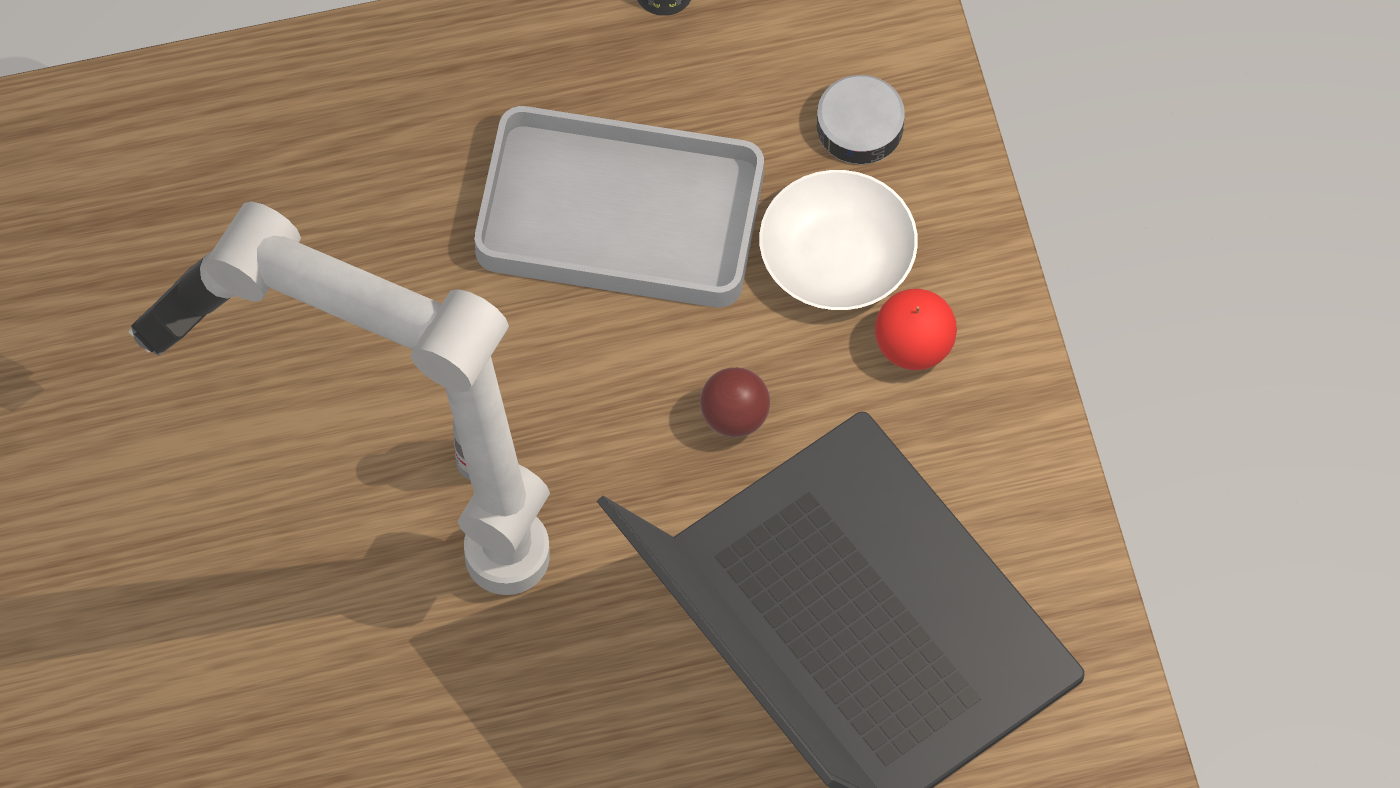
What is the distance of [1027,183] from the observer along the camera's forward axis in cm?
595.8

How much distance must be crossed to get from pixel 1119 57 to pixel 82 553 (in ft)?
5.928

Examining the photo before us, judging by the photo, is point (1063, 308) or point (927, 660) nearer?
point (927, 660)

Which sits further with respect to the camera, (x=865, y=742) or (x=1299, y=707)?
(x=1299, y=707)

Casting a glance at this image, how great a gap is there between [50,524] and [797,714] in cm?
74.9

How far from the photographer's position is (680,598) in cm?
446.1

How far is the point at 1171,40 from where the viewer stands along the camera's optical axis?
604.5 cm

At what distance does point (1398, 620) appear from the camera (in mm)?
5713

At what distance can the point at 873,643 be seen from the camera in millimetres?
4651

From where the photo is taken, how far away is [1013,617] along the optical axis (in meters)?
4.665

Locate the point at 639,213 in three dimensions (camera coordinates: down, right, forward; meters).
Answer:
(-0.175, -0.059, 4.859)

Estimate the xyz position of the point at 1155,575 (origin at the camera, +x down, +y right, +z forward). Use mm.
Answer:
(208, 522, 5736)

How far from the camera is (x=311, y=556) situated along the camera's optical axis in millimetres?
4701

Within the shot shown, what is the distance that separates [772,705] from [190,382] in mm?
719

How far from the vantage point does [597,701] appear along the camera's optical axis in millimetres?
4638

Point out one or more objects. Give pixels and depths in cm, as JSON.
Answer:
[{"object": "can", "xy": [860, 119], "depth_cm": 487.0}, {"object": "tray", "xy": [619, 206], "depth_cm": 486.2}]

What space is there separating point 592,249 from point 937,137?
359mm

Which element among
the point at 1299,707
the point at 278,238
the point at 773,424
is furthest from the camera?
the point at 1299,707
